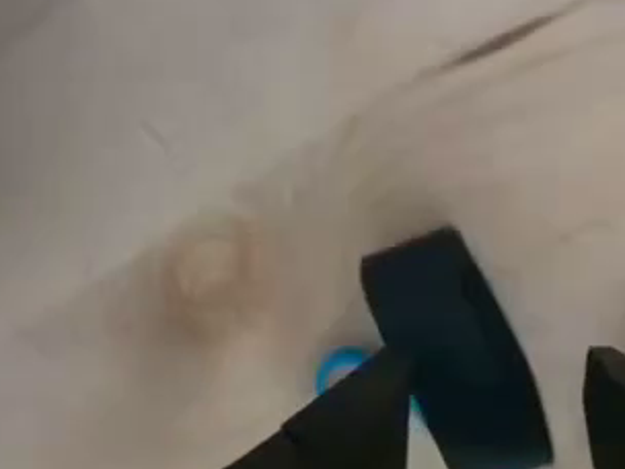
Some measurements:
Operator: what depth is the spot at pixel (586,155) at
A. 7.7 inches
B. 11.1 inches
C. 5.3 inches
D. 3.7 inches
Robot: C. 5.3 inches
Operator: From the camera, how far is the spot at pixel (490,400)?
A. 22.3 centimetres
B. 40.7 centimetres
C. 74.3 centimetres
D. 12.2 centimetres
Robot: D. 12.2 centimetres
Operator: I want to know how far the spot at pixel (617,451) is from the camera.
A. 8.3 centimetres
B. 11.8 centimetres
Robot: A. 8.3 centimetres
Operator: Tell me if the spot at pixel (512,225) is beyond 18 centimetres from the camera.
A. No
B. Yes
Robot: A. No
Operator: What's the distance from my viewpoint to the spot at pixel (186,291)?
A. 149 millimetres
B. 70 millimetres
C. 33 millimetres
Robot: A. 149 millimetres
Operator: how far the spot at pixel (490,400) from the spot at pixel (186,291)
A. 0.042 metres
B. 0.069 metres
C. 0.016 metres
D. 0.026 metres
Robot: B. 0.069 metres
